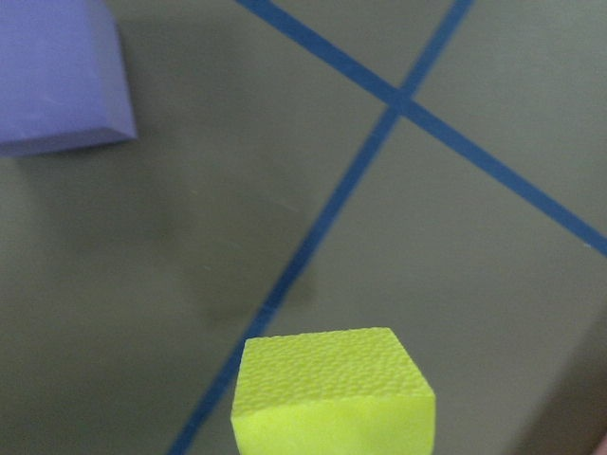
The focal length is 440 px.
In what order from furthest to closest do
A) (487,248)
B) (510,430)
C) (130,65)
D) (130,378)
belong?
1. (510,430)
2. (487,248)
3. (130,378)
4. (130,65)

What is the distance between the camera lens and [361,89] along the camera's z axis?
24.3 centimetres

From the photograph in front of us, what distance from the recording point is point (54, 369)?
0.776ft

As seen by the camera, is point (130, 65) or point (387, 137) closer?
point (130, 65)

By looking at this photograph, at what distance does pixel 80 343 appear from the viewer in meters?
0.237

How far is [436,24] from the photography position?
24.6 cm

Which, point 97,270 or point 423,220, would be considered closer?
point 97,270

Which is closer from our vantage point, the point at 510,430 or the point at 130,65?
the point at 130,65

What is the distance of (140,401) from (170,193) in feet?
0.386

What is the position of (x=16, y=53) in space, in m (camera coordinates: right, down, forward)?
(-0.107, -0.066, 0.163)

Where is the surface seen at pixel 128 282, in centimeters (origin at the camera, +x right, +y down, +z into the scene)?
(-9.4, 2.9, 23.7)

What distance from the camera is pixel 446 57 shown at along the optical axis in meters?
0.249

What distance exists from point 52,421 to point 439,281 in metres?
0.233

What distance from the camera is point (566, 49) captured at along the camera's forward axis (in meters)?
0.263

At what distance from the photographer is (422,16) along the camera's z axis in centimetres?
24.4

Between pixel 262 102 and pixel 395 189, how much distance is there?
0.291 feet

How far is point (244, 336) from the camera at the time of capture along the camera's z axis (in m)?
0.251

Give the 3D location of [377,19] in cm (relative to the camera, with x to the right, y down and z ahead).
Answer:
(4.1, -11.5, 24.0)

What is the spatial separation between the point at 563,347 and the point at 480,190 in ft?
0.405

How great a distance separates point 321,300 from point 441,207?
90 millimetres

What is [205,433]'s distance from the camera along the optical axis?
0.255 m

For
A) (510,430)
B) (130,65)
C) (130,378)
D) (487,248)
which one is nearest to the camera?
(130,65)

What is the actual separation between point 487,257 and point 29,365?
0.874 ft
